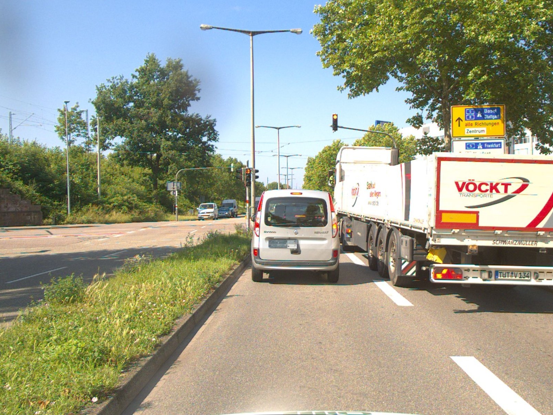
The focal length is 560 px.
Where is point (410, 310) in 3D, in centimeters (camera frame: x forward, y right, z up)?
(813, 197, -144)

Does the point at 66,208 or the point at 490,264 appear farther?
the point at 66,208

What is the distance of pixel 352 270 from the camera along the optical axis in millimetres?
13073

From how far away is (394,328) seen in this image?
277 inches

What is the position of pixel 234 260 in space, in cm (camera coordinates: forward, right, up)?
(1222, -90, -111)

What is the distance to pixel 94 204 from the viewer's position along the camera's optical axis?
53.5m

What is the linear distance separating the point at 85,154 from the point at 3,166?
2288cm

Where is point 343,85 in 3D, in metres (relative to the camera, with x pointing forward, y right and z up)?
(23.30, 2.82, 4.88)

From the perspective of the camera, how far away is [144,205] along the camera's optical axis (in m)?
61.5

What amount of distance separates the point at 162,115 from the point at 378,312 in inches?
2946

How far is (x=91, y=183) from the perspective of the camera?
59.4 metres

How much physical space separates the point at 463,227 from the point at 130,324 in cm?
462

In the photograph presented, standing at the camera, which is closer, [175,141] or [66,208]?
[66,208]

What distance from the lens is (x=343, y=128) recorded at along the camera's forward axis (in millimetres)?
29536

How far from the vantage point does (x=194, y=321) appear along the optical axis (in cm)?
682

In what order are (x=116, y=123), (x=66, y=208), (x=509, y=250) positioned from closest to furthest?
(x=509, y=250)
(x=66, y=208)
(x=116, y=123)

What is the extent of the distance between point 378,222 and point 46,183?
1734 inches

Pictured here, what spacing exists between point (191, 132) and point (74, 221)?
107 ft

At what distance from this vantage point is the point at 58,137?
200 ft

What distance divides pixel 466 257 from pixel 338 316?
13.6ft

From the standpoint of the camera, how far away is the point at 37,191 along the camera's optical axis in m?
49.7

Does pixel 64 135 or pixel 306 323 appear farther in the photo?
pixel 64 135

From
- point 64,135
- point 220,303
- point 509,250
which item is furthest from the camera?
point 64,135
